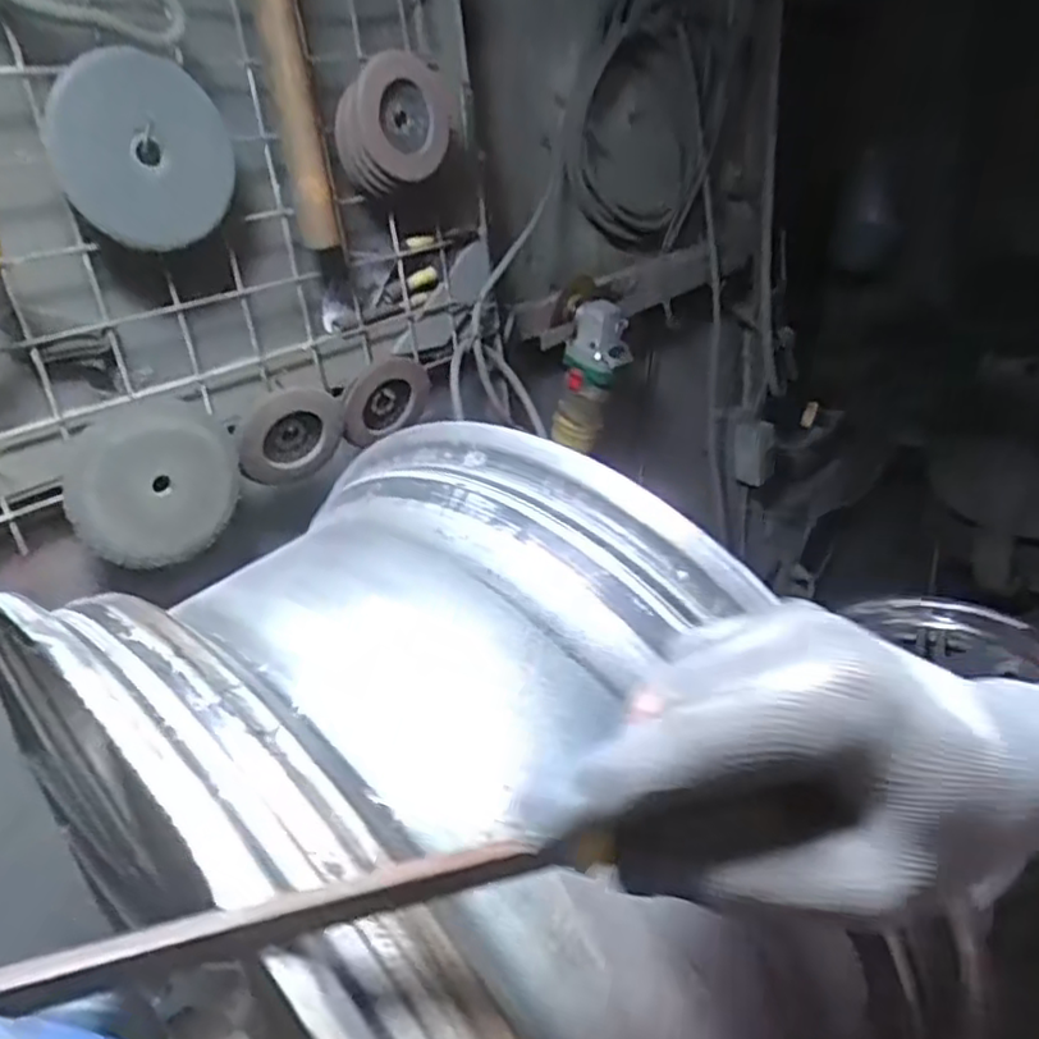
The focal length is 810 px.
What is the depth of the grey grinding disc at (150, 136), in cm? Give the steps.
Opposite edges: (134, 46), (134, 250)
True size ≈ 14.4 cm
Size in pixels = 250 - 46 = 204 px
Depth = focal length × true size / size in pixels = 810 × 14.4 / 204 = 57.2 cm
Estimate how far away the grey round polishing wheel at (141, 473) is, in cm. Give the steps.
Opposite edges: (62, 483), (239, 483)
True size ≈ 14.0 cm
Size in pixels = 239 - 62 = 177 px
Depth = focal length × true size / size in pixels = 810 × 14.0 / 177 = 64.1 cm
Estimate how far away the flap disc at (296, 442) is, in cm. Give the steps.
Opposite edges: (236, 436), (343, 436)
True size ≈ 9.4 cm
Size in pixels = 343 - 236 = 107 px
Depth = focal length × true size / size in pixels = 810 × 9.4 / 107 = 71.2 cm
